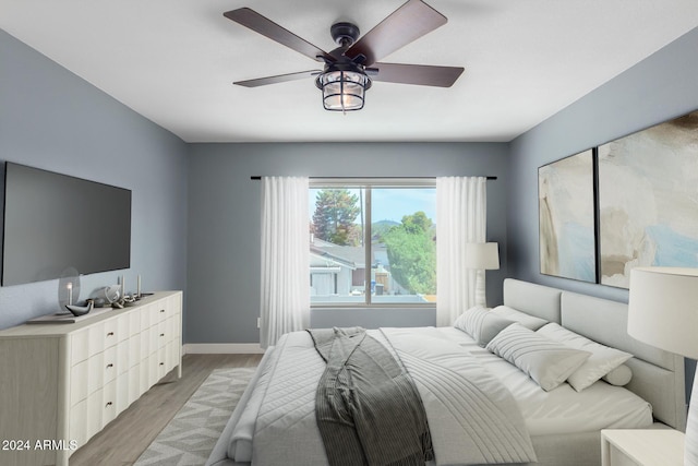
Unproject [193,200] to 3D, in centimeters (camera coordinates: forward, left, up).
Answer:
(502, 193, 41)

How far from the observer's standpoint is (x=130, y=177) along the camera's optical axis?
376cm

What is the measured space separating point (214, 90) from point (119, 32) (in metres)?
0.92

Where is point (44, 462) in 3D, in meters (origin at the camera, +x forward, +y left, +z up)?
(2.30, 1.74, -1.31)

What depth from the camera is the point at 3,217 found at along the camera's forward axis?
7.74 ft

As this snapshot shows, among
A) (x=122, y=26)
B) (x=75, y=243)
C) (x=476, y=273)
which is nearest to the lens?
(x=122, y=26)

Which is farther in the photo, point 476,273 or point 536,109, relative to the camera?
point 476,273

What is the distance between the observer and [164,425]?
10.0ft

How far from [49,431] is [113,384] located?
0.58 m

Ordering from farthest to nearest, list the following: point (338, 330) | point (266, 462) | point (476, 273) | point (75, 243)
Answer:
1. point (476, 273)
2. point (338, 330)
3. point (75, 243)
4. point (266, 462)

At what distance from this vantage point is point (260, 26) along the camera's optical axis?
1809 mm

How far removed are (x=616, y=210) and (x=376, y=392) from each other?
2176 mm

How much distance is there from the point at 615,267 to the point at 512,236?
6.54 feet

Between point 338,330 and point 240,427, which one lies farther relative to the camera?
point 338,330

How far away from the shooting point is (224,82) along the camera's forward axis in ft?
10.1

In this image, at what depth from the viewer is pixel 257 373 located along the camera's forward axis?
3088 millimetres

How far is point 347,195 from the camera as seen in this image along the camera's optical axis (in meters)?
5.13

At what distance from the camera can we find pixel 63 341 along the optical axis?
2309 millimetres

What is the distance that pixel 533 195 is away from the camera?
4277 mm

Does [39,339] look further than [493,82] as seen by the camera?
No

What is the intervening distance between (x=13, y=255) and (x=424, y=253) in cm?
402

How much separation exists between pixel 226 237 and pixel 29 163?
253 centimetres

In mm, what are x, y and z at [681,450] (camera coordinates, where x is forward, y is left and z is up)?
(1623, -1336, -873)
